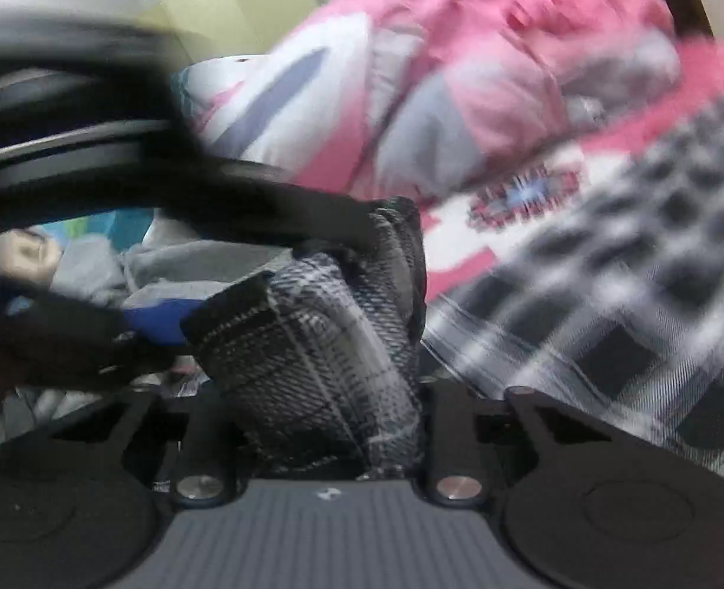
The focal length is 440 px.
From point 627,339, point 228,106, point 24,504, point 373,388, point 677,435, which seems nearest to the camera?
point 24,504

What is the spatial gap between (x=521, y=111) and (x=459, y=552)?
45.4 cm

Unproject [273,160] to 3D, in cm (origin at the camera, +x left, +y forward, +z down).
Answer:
(10.0, 47.6, -15.3)

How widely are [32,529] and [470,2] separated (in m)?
0.77

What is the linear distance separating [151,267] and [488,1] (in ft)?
2.19

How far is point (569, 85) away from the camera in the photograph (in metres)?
0.43

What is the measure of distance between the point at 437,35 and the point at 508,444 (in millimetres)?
595

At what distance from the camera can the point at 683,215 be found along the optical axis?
22.5 cm

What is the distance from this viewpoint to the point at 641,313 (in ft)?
0.59

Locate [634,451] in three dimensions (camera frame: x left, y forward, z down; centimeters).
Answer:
(-4.8, 6.3, 2.8)

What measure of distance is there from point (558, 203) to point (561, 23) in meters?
0.53

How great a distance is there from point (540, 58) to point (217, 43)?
201.8 cm

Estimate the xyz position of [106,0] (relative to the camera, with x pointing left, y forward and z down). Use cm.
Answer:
(152.6, 188.0, -177.2)

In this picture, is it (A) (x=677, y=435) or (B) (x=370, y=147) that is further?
(B) (x=370, y=147)

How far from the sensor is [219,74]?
714 millimetres

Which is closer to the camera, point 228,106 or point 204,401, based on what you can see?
point 204,401

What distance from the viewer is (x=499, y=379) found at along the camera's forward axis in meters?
0.20

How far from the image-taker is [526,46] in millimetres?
432

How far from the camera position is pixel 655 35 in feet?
1.68

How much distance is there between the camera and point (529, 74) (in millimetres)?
407

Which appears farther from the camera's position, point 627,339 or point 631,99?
point 631,99

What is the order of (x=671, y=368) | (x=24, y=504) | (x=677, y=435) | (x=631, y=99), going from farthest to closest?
(x=631, y=99)
(x=671, y=368)
(x=677, y=435)
(x=24, y=504)

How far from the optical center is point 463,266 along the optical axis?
0.35 m
